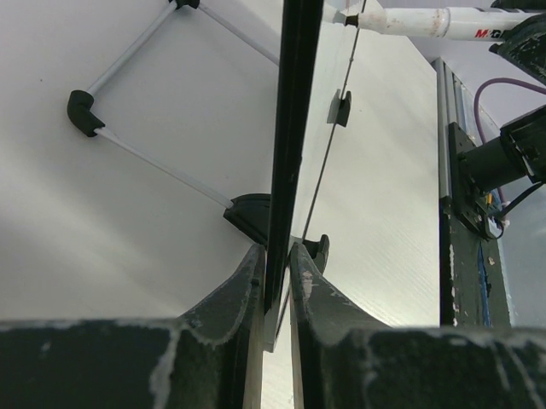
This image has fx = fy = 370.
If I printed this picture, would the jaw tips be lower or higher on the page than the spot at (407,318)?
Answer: higher
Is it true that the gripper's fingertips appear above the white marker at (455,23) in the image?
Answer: no
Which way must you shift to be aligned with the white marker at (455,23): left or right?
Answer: right
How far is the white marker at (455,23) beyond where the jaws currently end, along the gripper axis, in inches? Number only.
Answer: 1.5
